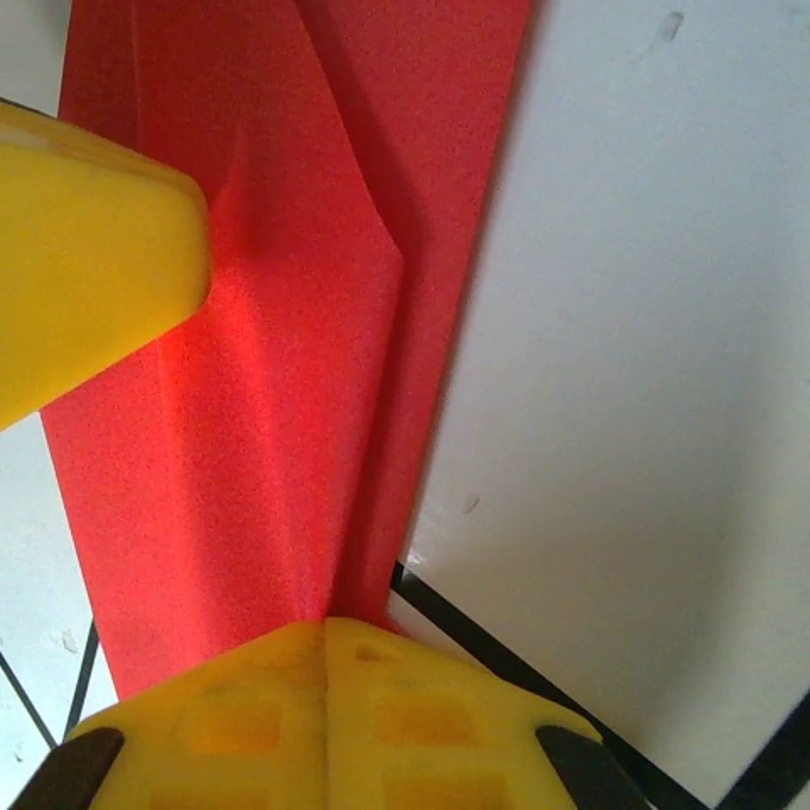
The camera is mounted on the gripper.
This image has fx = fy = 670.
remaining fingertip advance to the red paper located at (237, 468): 0.021m.
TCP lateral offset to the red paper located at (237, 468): Left by 0.013m.
